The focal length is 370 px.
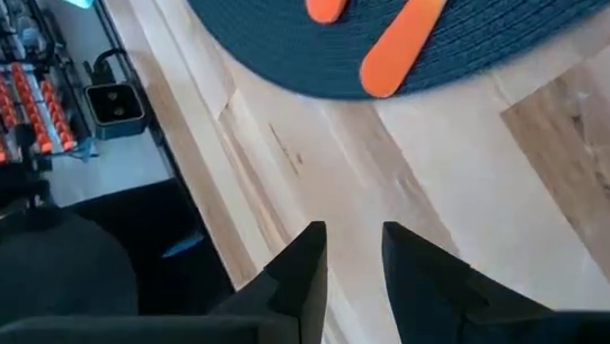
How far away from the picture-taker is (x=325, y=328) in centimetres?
24.4

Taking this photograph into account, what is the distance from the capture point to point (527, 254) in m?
0.135

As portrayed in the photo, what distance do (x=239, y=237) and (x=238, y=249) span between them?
0.013m

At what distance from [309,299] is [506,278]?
0.115m

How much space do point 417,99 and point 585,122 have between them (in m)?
0.062

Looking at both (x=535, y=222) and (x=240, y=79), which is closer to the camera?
(x=535, y=222)

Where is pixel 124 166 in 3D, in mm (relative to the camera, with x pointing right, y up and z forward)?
(-1409, 43, 2913)

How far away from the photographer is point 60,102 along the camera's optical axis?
3258 mm

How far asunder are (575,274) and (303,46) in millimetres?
159

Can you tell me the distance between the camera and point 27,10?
3265 millimetres

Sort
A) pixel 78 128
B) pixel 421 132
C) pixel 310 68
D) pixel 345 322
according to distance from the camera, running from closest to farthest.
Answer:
pixel 421 132
pixel 310 68
pixel 345 322
pixel 78 128

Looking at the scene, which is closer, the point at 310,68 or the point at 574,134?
the point at 574,134

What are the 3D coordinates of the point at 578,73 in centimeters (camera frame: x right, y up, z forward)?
(8.7, 3.1, 11.1)

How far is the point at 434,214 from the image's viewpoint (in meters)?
0.162

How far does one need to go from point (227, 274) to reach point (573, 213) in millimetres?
283

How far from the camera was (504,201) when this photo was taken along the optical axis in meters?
0.137

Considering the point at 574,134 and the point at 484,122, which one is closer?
the point at 574,134

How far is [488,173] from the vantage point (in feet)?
0.458

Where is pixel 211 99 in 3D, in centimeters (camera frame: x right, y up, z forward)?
(-7.1, 5.5, 28.4)

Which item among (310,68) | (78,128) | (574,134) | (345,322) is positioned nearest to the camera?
(574,134)

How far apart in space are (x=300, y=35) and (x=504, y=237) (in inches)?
5.48

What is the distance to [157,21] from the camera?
0.322 meters

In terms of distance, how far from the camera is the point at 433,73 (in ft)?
0.474
